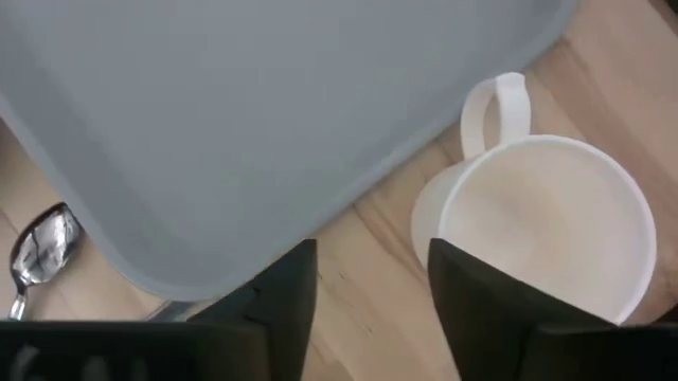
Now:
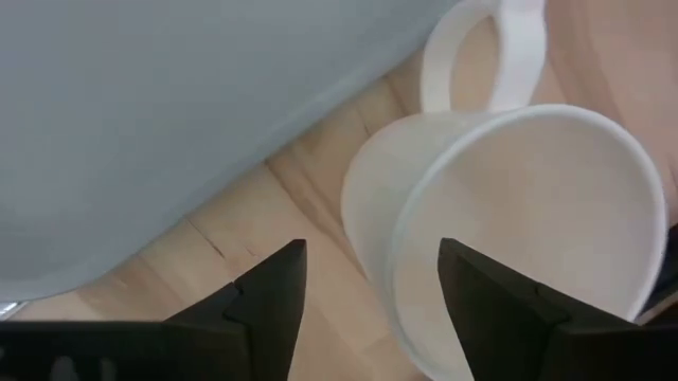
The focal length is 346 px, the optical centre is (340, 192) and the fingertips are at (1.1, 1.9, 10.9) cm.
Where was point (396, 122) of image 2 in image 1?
[445, 169]
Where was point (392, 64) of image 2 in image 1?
[439, 129]
